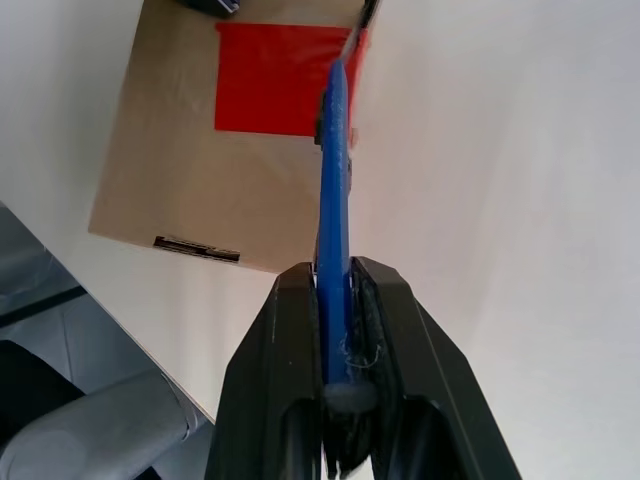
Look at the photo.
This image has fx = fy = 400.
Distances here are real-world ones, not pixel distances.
A straight line from point (196, 228) to point (269, 219) would be 0.029m long.
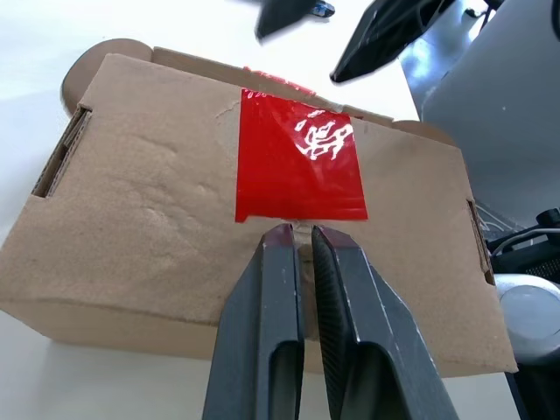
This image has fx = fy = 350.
A straight line from point (124, 291) to point (47, 290) would be 0.018m long.
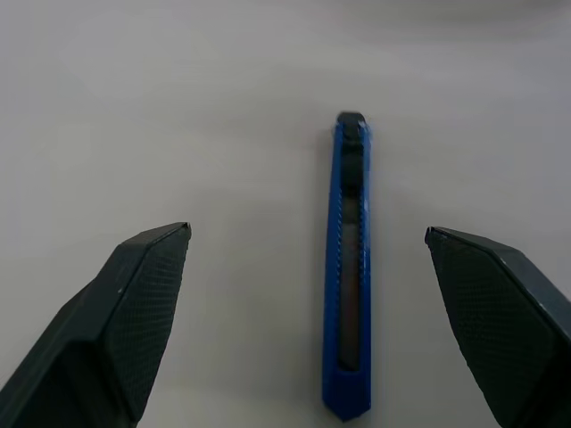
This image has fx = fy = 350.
A straight line from point (491, 300) to point (507, 289) would be 0.005m long.
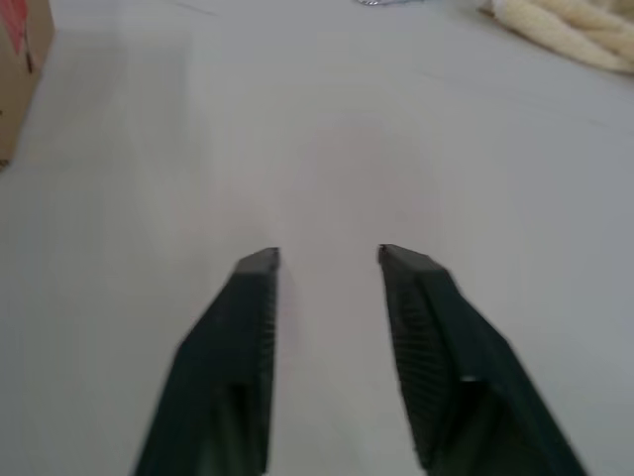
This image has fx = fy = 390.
A straight line from point (545, 59) to point (242, 304) would be 0.367m long.
